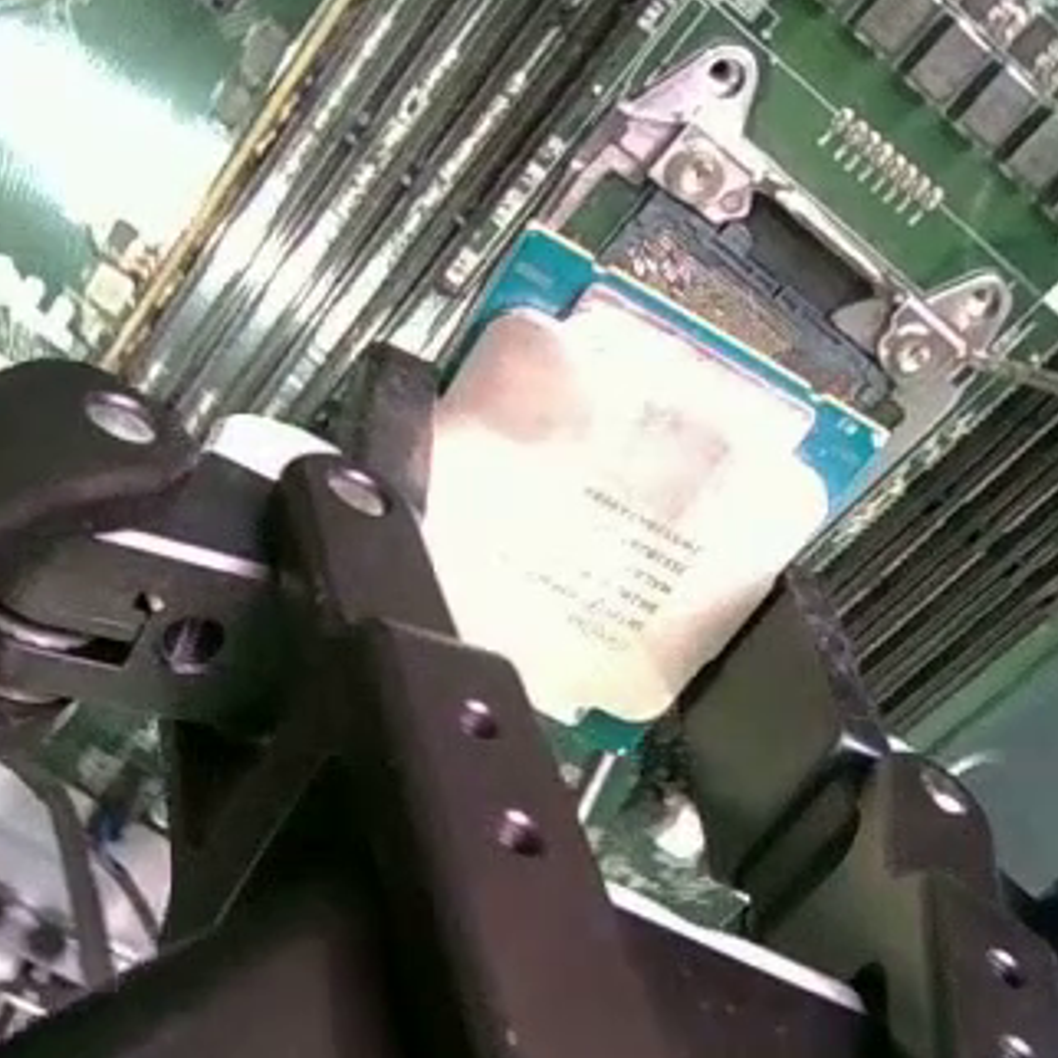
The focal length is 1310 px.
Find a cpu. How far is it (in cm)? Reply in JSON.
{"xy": [648, 510], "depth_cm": 14.6}
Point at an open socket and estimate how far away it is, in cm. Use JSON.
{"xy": [763, 264], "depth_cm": 20.7}
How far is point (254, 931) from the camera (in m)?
0.075
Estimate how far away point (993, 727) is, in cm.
25.1
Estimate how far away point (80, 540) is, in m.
0.100
